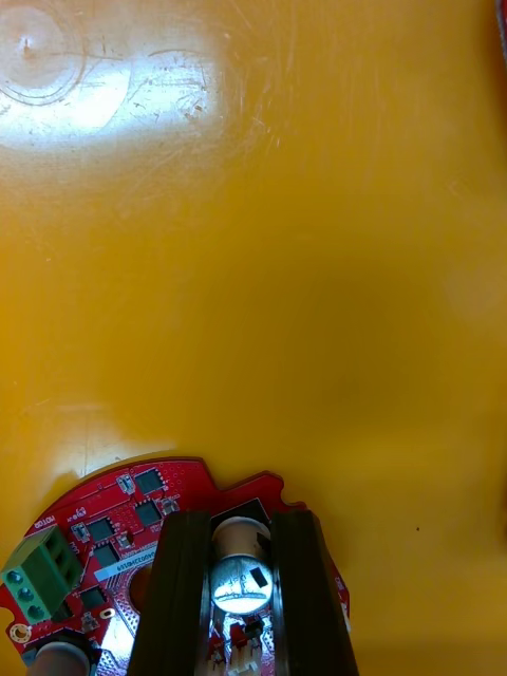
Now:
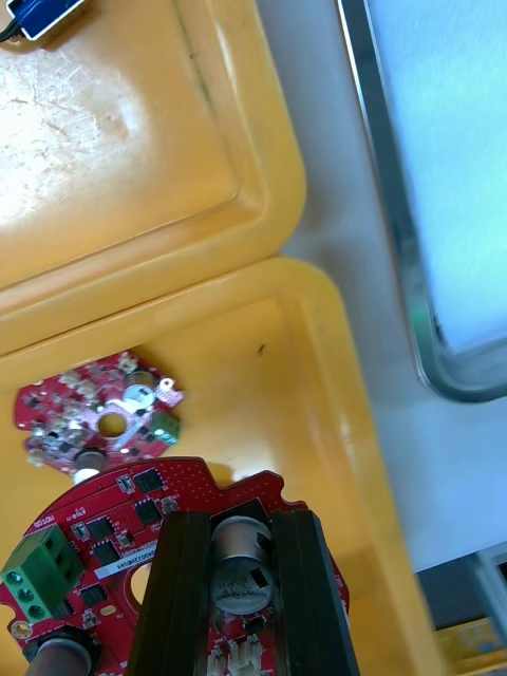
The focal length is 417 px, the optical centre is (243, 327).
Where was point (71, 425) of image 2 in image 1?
out of view
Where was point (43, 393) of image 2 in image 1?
out of view
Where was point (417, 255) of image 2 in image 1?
out of view
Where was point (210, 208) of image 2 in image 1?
out of view
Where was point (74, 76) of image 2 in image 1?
out of view
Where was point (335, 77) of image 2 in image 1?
out of view
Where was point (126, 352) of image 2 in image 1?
out of view
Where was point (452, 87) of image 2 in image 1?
out of view
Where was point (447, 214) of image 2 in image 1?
out of view
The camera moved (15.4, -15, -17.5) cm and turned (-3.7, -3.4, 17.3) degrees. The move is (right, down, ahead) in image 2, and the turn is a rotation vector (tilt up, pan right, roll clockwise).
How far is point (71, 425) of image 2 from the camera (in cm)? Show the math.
In image 1: out of view, so can't triangulate
Estimated depth ~ 23.6 cm
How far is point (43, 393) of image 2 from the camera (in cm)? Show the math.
In image 1: out of view, so can't triangulate
Estimated depth ~ 22.5 cm
